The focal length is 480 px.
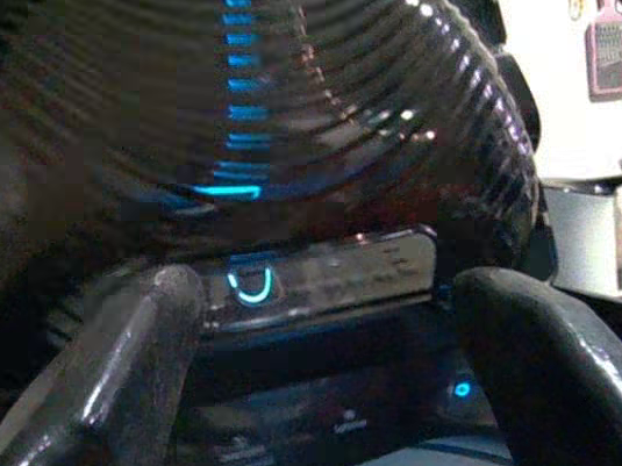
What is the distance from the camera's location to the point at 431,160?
0.366 m

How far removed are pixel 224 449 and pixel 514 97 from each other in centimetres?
39.6

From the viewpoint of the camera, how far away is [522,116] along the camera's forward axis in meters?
0.410

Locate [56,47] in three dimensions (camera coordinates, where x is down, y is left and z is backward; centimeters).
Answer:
(-11.4, 15.6, -28.2)

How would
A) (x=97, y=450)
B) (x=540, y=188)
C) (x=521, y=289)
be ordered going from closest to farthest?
1. (x=97, y=450)
2. (x=521, y=289)
3. (x=540, y=188)

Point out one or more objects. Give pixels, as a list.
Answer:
- lit control panel [317, 280]
- raised dark lid [220, 90]

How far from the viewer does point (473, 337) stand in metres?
0.096

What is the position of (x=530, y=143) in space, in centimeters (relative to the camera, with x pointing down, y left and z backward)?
(-7.8, -19.1, -42.0)

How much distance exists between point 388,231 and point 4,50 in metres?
0.291

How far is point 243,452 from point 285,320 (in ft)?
0.461

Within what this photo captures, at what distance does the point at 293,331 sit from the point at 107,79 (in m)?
0.233

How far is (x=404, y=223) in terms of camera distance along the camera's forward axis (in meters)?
0.382

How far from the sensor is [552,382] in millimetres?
71

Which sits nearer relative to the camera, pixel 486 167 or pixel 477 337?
pixel 477 337

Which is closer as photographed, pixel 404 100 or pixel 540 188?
pixel 404 100

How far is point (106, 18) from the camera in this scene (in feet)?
0.924

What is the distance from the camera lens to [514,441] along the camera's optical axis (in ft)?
0.267

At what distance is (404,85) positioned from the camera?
346mm
